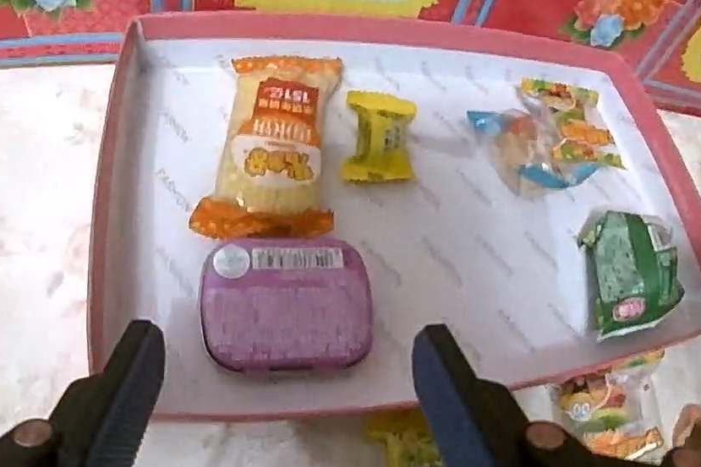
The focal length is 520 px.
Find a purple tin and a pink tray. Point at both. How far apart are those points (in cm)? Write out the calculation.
Purple tin: at (286, 302), depth ≈ 17.1 cm
Pink tray: at (672, 165), depth ≈ 22.6 cm
Gap in the image plane ≈ 21.9 cm
Depth gap = 22.6 − 17.1 = 5.5 cm
Straight-line distance = √(gap in the image plane² + depth gap²) = √(21.9² + 5.5²) = 22.6 cm
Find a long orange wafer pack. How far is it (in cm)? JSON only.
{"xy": [274, 146], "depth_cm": 19.8}
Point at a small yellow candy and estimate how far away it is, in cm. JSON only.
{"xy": [376, 138], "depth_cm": 21.5}
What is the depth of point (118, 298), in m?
0.176
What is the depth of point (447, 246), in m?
0.211
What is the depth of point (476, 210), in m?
0.222
